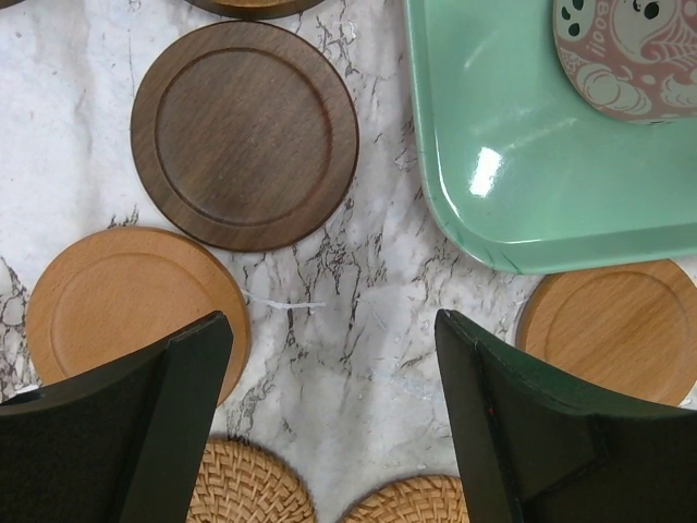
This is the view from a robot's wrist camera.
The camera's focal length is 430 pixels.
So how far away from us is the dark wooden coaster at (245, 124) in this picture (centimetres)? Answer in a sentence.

The estimated depth of the dark wooden coaster at (245, 124) from the camera is 16.9 centimetres.

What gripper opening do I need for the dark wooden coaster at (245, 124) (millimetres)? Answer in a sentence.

Side to side, the width of the dark wooden coaster at (245, 124) is about 89 millimetres.

